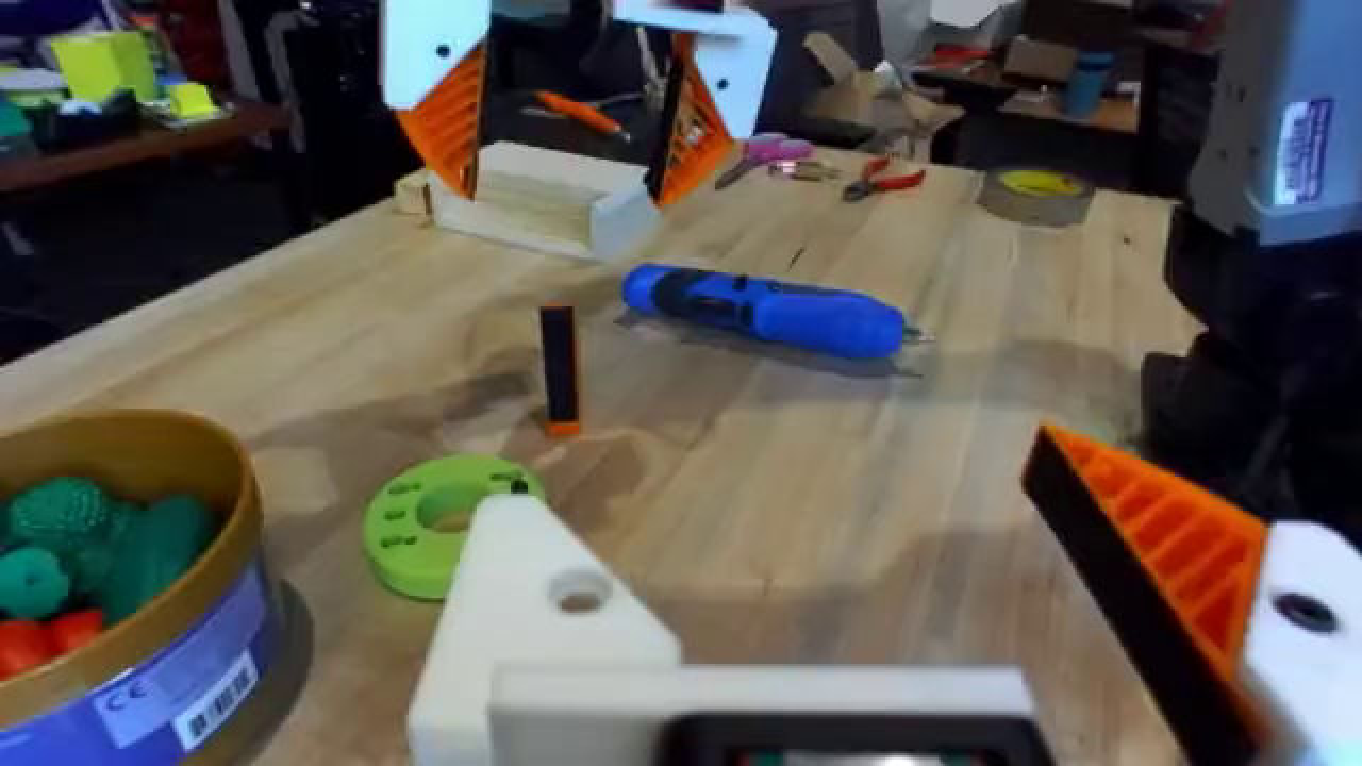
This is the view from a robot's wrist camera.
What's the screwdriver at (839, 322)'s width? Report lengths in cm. 4.2 centimetres
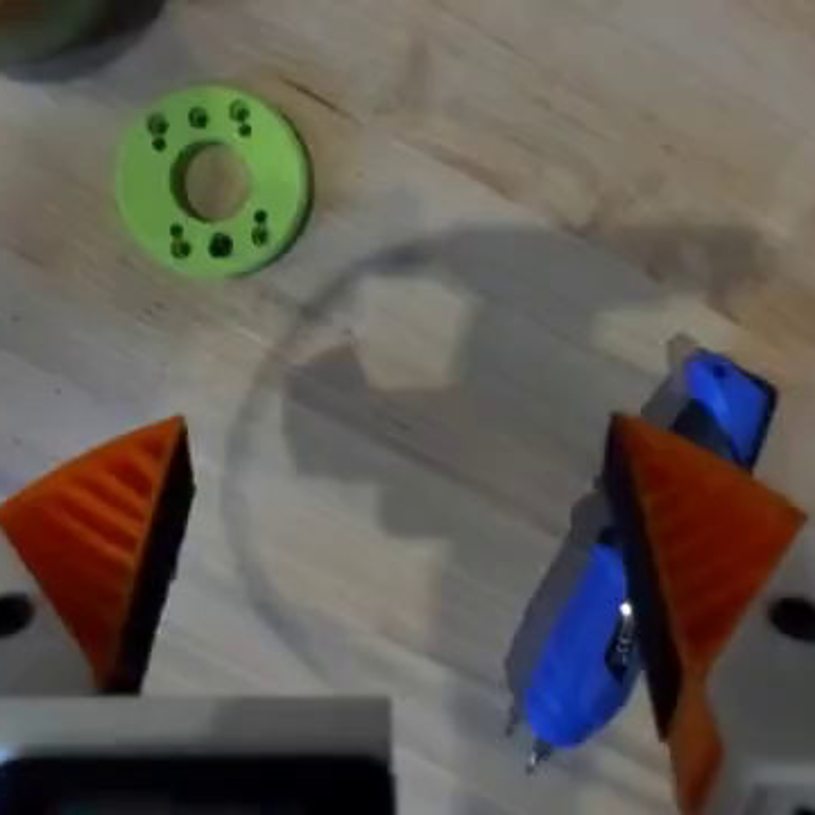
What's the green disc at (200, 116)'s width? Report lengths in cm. 8.9 centimetres
